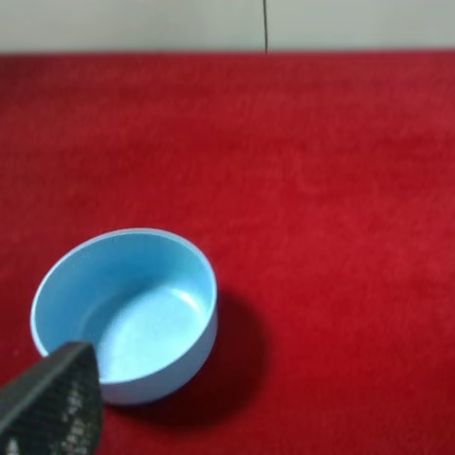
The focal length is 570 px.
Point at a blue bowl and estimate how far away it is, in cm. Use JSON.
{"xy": [134, 291], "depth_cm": 43.0}
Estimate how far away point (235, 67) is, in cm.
62.5
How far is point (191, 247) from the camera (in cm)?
39.2
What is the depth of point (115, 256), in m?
0.410
